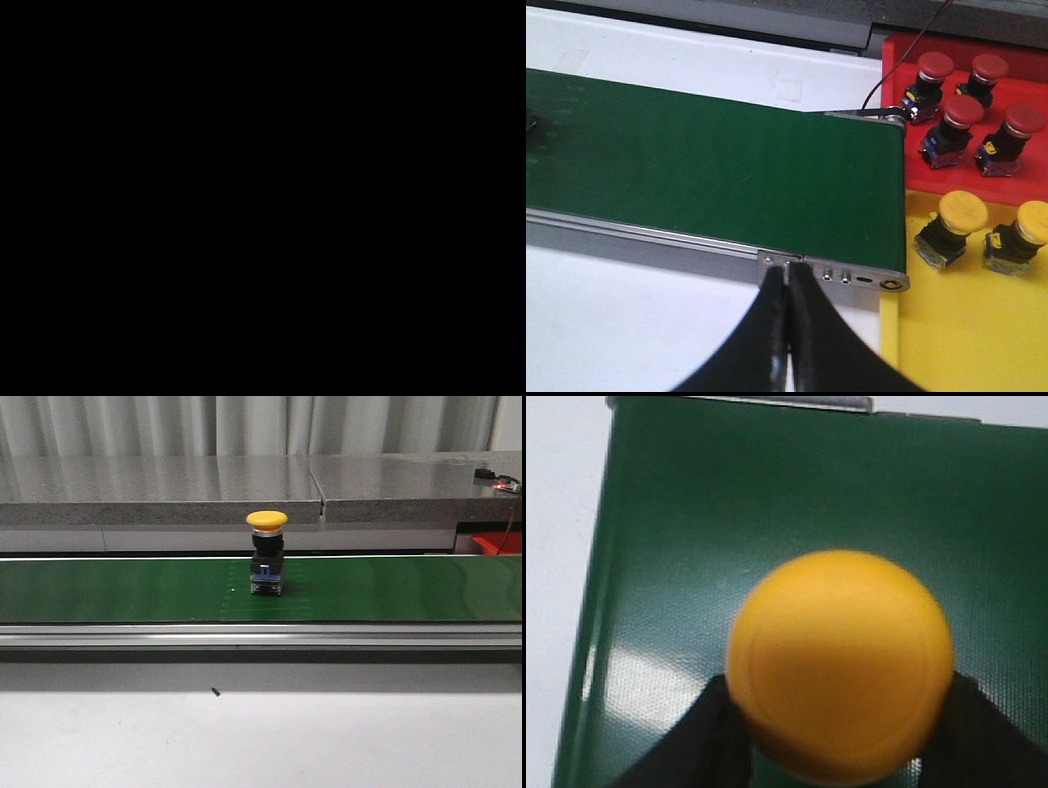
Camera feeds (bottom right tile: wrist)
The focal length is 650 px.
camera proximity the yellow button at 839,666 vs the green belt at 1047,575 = The yellow button.
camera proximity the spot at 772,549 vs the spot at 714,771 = The spot at 714,771.
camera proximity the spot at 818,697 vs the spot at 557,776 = The spot at 818,697.
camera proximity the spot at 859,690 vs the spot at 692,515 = The spot at 859,690.
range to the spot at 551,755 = 24.6cm.
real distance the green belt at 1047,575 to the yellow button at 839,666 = 10.6cm.
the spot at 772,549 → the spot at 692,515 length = 2.7cm.
